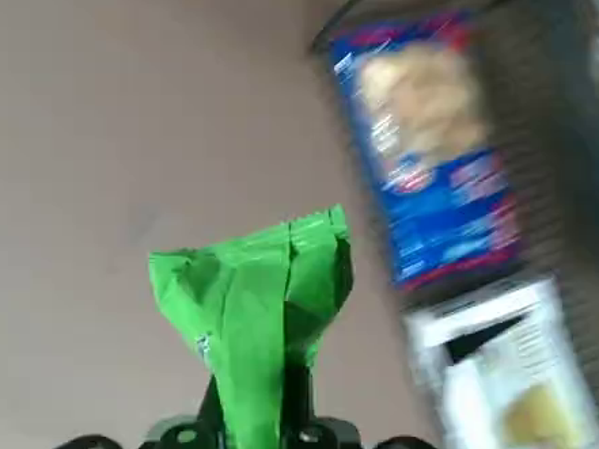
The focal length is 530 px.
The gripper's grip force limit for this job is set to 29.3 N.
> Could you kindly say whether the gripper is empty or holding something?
Holding something
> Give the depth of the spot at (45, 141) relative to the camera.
40 cm
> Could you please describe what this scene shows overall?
A gripper at the bottom of the view is holding a bright green packet above a plain brownish surface. To the right, a blue and red packet and a mostly white packet lie on a darker textured area. The image is somewhat blurry.
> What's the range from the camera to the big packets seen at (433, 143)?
41 cm
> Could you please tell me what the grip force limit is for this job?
The grip force limit is 29.3 N.
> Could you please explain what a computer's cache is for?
A cache keeps frequently used data close at hand so the computer can get to it more quickly.
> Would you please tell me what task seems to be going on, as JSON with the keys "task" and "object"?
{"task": "picking up or moving a packet", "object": "green packet"}
